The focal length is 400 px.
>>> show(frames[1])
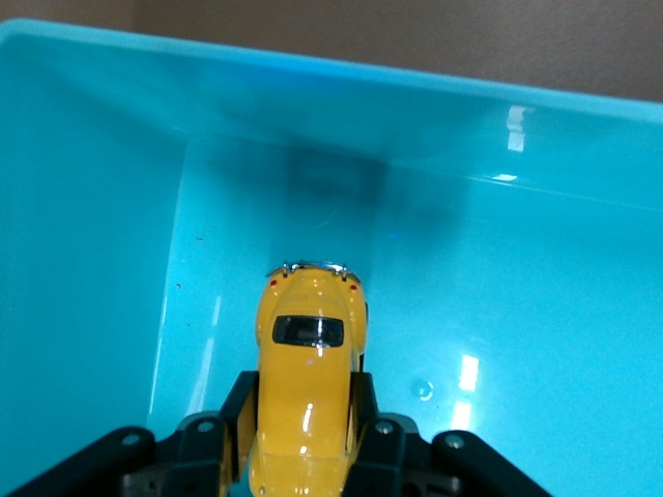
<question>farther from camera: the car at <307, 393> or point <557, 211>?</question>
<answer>point <557, 211></answer>
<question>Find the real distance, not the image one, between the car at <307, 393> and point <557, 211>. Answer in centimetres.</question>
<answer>roughly 14.2 cm</answer>
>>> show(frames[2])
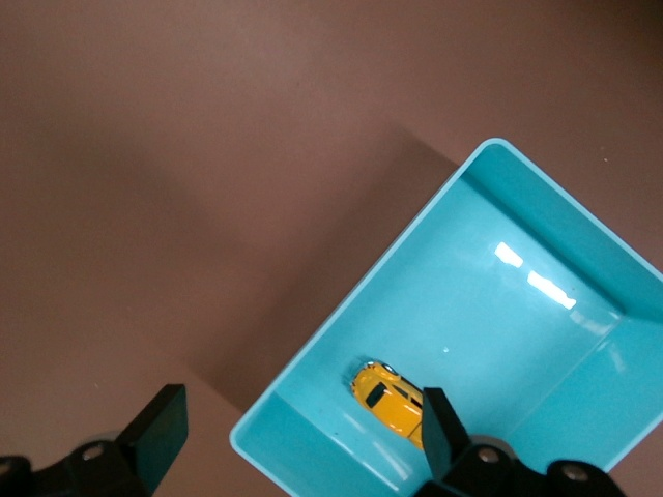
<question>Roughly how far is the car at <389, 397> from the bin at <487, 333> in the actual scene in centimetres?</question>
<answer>roughly 11.8 cm</answer>
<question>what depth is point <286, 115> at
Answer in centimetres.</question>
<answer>roughly 39.5 cm</answer>
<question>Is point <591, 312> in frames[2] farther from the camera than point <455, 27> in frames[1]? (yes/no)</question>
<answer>yes</answer>
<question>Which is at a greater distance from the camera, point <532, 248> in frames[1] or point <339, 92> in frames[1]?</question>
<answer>point <532, 248> in frames[1]</answer>
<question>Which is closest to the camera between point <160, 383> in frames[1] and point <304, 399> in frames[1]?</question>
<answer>point <304, 399> in frames[1]</answer>
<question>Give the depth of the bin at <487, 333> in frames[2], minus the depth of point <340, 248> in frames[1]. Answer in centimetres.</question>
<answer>19.2 cm</answer>
